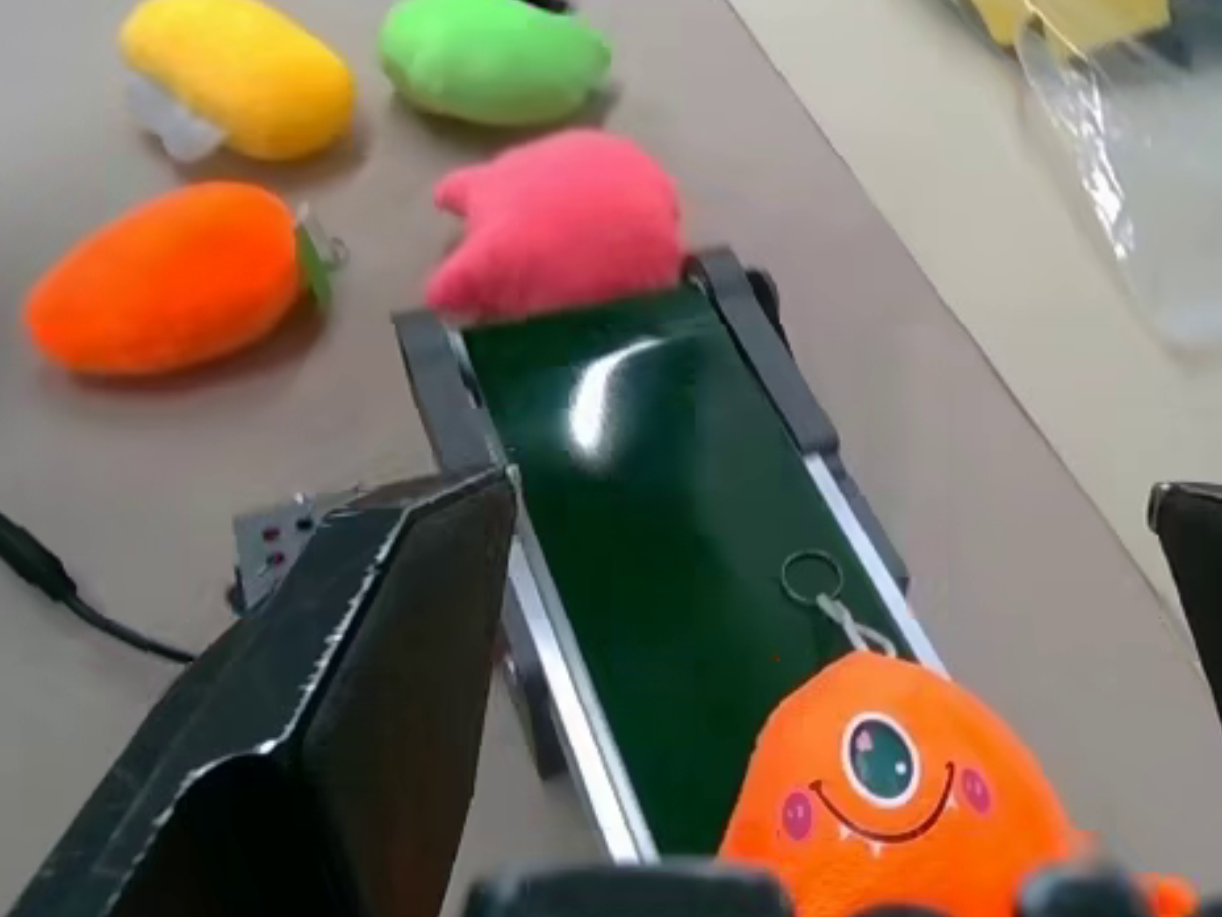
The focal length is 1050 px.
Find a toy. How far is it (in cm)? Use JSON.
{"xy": [233, 75], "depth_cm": 42.0}
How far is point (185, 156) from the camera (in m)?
0.423
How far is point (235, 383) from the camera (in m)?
0.369
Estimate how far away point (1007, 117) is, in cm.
54.7
